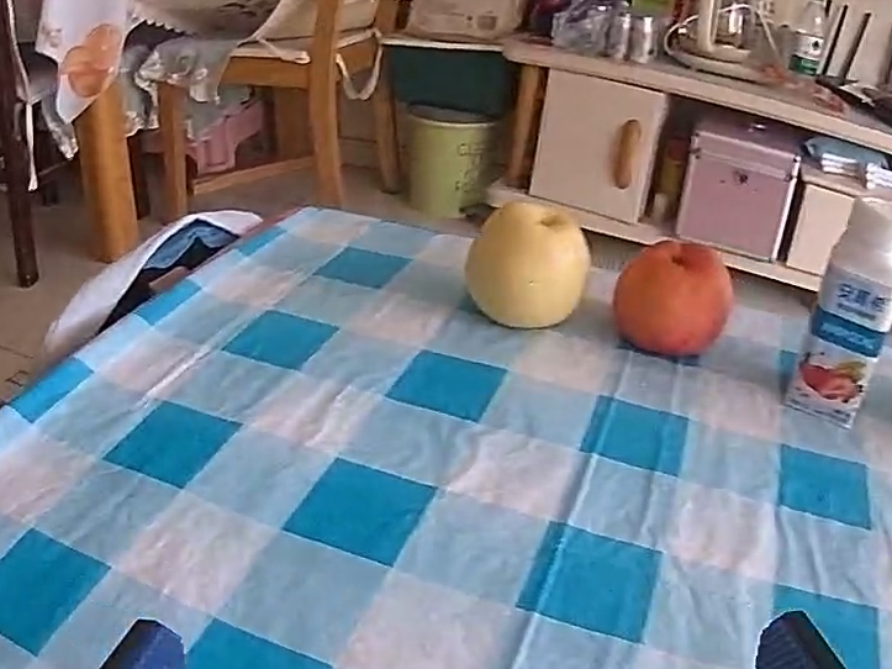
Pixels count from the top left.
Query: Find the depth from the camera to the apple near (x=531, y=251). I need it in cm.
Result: Estimated at 45.4 centimetres.
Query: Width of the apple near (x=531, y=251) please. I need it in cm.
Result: 7.5 centimetres or so.
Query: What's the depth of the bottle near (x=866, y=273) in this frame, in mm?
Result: Depth: 383 millimetres.
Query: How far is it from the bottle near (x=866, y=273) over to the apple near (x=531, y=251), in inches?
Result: Estimated: 7.9 inches.
